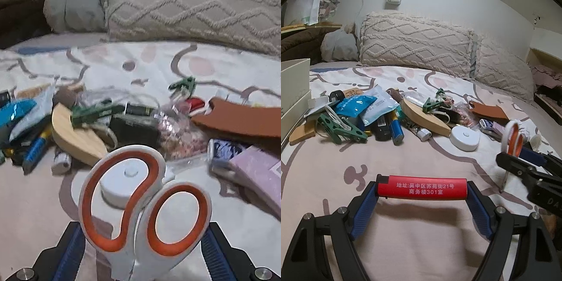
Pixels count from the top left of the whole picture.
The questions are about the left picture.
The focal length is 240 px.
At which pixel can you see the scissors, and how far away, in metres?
(144,205), 0.102 metres

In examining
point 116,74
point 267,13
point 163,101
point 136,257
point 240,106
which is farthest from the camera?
point 267,13

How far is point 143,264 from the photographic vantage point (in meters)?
0.094

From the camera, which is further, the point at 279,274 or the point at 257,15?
the point at 257,15

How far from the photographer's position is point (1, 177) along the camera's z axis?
21.8cm

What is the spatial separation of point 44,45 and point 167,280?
0.827 m

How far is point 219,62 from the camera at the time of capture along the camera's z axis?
1.209 feet

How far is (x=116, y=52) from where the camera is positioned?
0.445 m

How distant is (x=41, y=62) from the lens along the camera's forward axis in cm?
50.7

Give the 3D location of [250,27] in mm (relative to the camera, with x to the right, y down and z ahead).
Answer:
(308, -333, 588)

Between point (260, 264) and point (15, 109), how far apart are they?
0.984 ft

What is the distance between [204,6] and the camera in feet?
1.998

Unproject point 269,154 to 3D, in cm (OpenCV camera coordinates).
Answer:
(10.6, 0.9, 17.7)

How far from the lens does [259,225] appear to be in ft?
0.478

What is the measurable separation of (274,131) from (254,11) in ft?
1.902

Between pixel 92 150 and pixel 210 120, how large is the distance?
10.8 centimetres

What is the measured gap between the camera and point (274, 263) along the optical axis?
4.73 inches

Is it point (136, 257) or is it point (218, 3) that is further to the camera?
point (218, 3)
